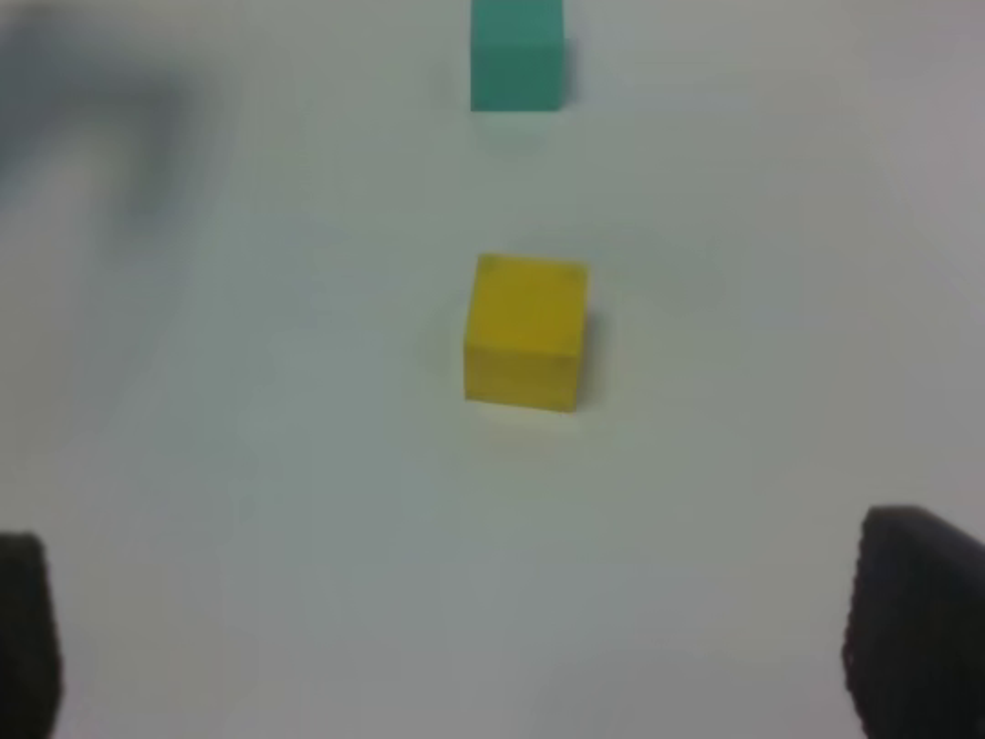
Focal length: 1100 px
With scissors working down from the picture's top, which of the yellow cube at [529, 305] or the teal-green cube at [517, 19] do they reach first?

the teal-green cube

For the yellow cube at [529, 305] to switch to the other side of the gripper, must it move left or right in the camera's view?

left

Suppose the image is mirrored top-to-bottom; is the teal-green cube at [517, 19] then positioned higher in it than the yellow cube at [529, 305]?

no

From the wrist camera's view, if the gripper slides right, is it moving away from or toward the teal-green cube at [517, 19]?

toward

